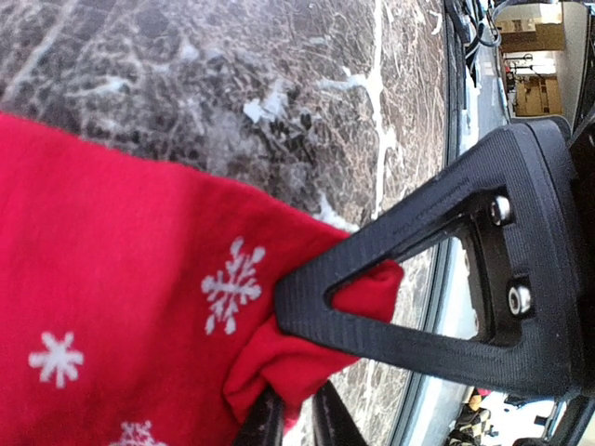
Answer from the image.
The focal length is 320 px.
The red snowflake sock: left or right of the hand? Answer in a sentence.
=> Compared with the jaws, the red snowflake sock is off to the left.
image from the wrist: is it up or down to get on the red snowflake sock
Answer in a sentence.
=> For pointing at the red snowflake sock, the required shift in the wrist image is up.
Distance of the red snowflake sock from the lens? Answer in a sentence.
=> The depth of the red snowflake sock is 60mm.
